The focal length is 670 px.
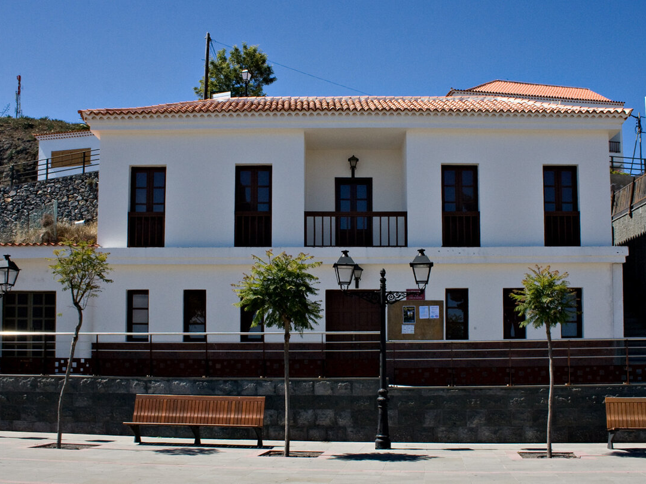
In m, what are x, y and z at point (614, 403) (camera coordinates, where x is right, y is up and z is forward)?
(5.51, -3.06, 12.69)

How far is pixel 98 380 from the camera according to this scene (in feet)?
45.5

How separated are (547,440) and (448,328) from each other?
3716 mm

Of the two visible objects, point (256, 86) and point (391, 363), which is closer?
point (391, 363)

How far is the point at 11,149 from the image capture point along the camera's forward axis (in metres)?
58.1

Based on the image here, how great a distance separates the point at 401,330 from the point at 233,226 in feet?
15.5

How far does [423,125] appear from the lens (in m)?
16.3

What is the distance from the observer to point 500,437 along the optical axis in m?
13.3

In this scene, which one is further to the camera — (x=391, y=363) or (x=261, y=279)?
(x=391, y=363)

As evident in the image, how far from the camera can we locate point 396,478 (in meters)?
9.81

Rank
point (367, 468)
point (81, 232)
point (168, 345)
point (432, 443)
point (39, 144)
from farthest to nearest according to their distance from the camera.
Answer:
1. point (39, 144)
2. point (81, 232)
3. point (168, 345)
4. point (432, 443)
5. point (367, 468)

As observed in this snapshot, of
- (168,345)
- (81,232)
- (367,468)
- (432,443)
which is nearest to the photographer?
(367,468)

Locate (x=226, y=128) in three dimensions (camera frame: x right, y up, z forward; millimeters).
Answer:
(-2333, 2755, 16390)

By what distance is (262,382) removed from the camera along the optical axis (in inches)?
529

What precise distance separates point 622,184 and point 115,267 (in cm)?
2012

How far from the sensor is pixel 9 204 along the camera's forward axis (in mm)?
27393

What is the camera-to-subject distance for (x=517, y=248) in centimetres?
1568

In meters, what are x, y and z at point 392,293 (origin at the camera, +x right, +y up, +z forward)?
(1.27, -0.95, 12.35)

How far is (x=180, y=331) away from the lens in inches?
631

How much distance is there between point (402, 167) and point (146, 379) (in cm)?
840

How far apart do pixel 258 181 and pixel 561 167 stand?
746 centimetres

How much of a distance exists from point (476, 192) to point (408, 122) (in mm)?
2406

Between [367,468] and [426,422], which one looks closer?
[367,468]
